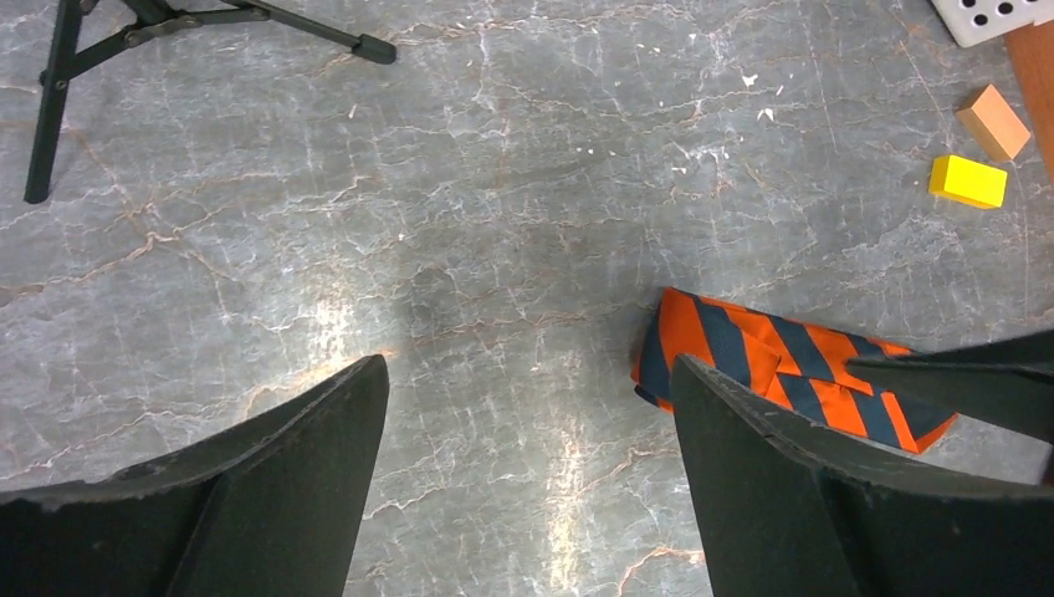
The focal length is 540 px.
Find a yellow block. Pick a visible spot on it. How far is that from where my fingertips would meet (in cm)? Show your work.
Where the fingertips would meet: pixel (528, 367), depth ≈ 14.9 cm
Yellow block: pixel (967, 180), depth ≈ 36.2 cm
Forward = object depth - fingertip depth = 36.2 - 14.9 = 21.3 cm
Right of the fingertips ≈ 29.6 cm
Down from the fingertips ≈ -10.0 cm
Total distance = √(forward² + right² + down²) = √(21.3² + 29.6² + (-10.0)²) = 37.8 cm
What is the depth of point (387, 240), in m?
0.295
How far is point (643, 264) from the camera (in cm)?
32.7
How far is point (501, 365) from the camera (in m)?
0.310
